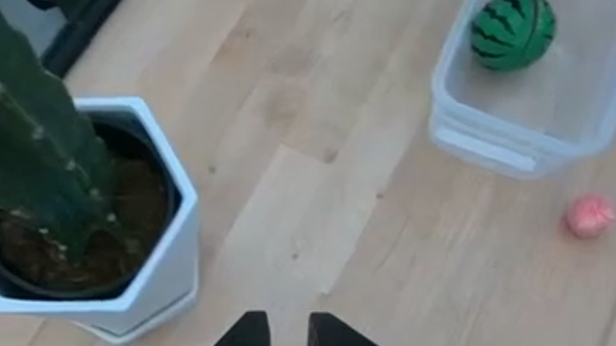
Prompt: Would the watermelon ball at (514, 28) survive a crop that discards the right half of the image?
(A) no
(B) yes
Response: A

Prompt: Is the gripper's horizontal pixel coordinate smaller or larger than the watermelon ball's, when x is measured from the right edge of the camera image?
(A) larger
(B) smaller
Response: A

